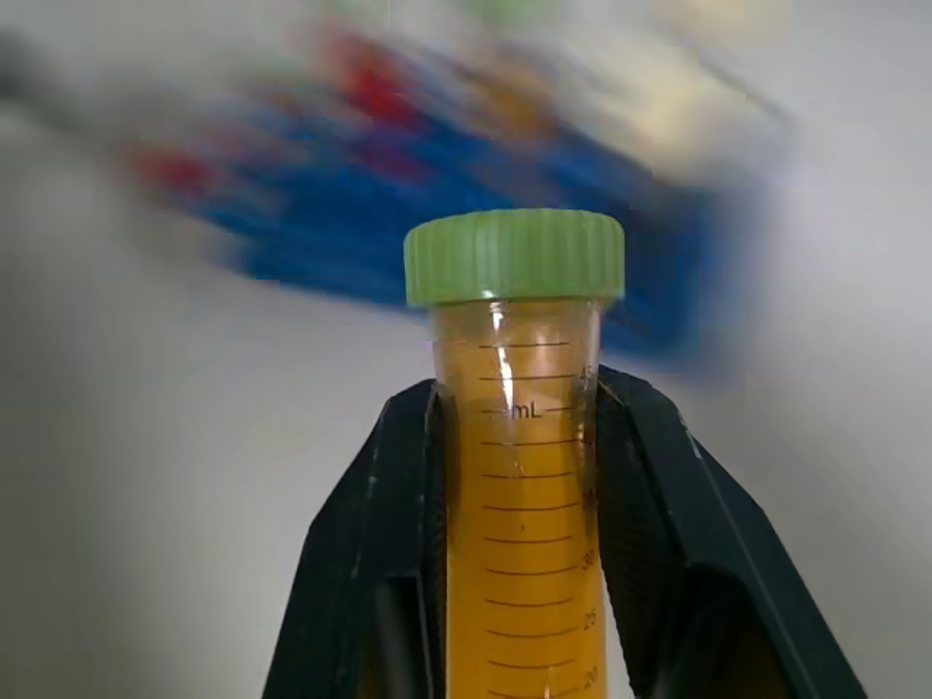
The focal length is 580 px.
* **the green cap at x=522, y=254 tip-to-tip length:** 3.4 centimeters
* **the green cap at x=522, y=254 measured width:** 1.2 centimeters
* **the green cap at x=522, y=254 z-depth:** 8.1 centimeters
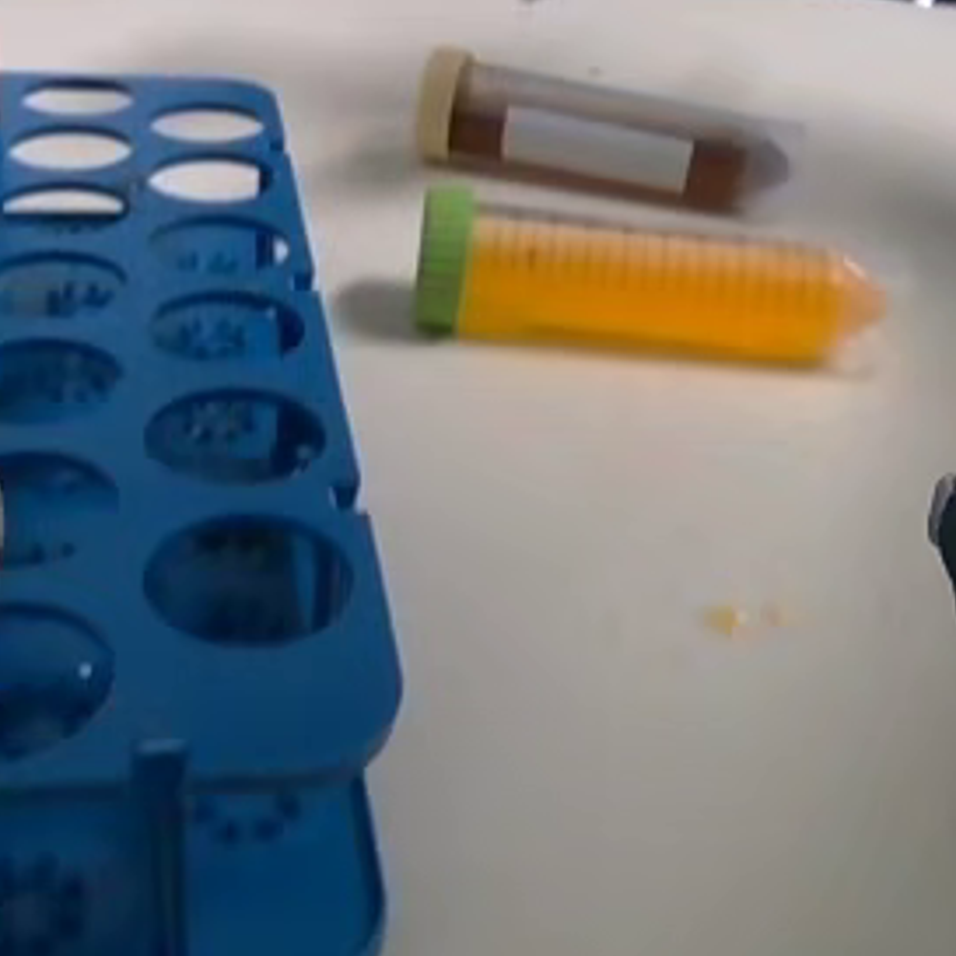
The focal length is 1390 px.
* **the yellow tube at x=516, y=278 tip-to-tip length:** 10.8 centimeters
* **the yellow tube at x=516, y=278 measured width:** 2.9 centimeters
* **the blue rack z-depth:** 16.6 centimeters
